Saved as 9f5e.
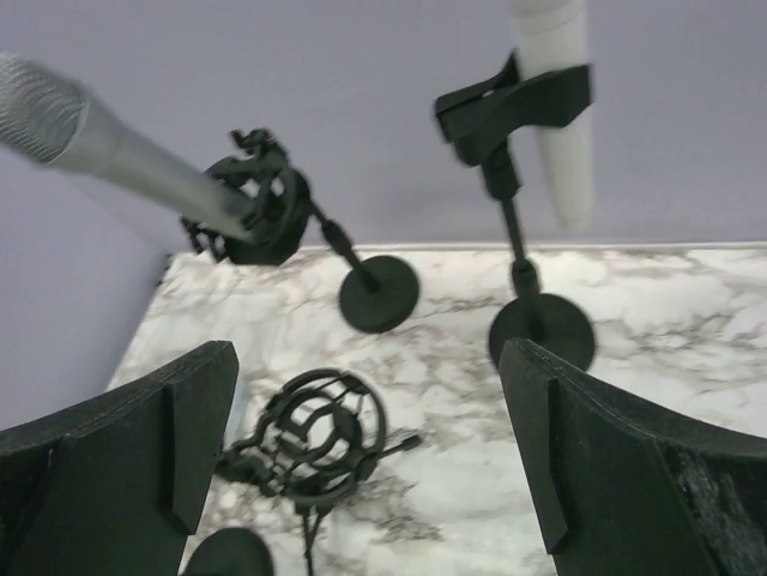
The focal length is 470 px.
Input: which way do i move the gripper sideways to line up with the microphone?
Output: Right.
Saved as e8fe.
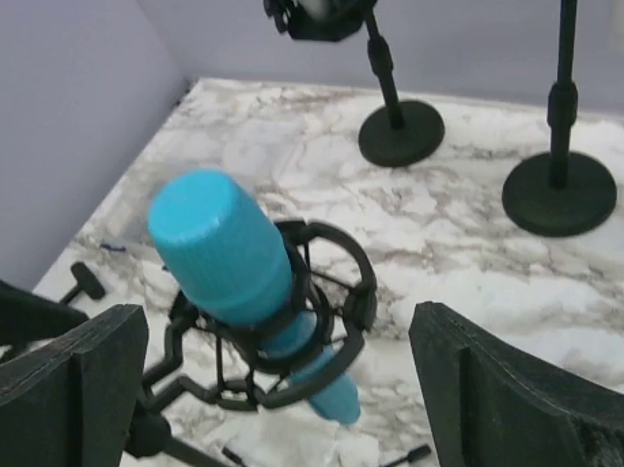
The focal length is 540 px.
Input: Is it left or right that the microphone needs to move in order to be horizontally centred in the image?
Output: Right.
